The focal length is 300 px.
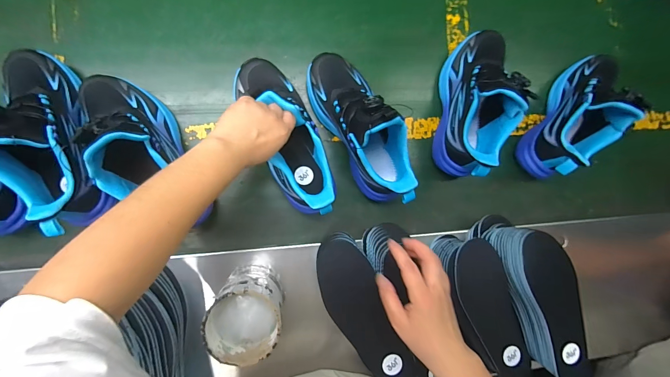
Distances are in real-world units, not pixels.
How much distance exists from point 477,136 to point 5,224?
666 millimetres

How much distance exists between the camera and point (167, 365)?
1.166 feet

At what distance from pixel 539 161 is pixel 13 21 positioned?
2.653 feet

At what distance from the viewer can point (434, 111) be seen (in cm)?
52.1

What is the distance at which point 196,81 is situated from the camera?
1.489 feet

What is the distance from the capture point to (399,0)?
521mm

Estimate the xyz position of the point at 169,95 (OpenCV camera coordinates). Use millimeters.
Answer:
(-245, -137, 452)

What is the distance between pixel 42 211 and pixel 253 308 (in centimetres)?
25.3

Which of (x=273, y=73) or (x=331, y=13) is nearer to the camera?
(x=273, y=73)

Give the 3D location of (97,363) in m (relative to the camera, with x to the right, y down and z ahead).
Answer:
(-0.139, 0.102, 0.178)

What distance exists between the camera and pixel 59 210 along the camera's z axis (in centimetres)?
34.0

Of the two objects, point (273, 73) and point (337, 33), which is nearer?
point (273, 73)

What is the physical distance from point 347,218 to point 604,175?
492 millimetres

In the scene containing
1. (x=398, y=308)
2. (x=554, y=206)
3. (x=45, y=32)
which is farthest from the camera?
(x=554, y=206)

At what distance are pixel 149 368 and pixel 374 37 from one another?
0.56 m

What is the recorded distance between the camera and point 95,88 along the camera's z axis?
39.4 centimetres

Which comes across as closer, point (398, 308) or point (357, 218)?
point (398, 308)

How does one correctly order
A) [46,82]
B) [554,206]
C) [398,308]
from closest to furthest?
[398,308]
[46,82]
[554,206]

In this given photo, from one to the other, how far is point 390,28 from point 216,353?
54.2 cm

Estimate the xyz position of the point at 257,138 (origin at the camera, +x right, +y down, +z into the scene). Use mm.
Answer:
(-85, -54, 333)

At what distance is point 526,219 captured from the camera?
0.54m

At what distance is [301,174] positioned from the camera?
1.470ft

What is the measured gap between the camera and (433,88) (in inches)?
20.88
